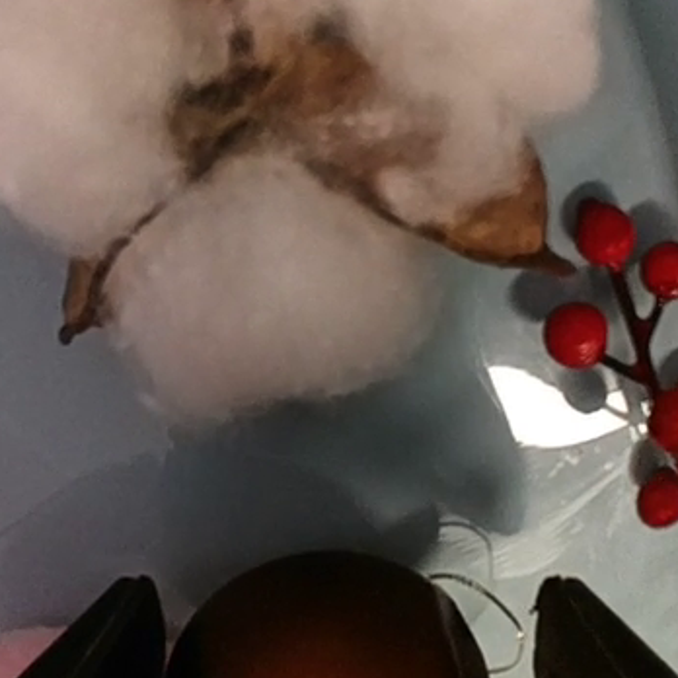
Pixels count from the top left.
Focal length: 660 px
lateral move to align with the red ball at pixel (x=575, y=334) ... Right by 31 mm
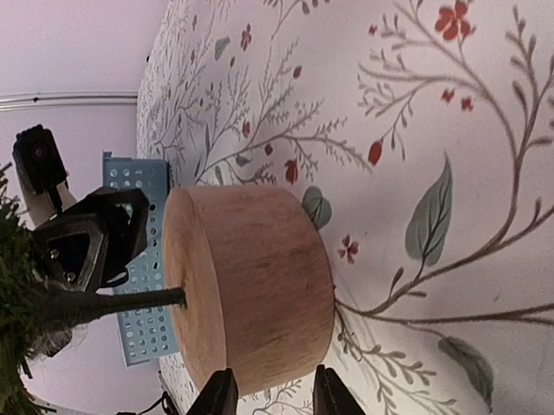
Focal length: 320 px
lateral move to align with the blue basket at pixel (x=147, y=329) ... Left by 161 mm
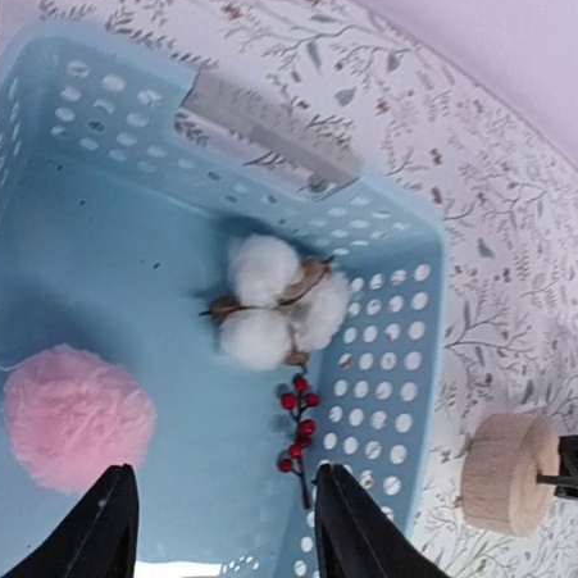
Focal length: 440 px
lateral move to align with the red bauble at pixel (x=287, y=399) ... Right by 33 mm
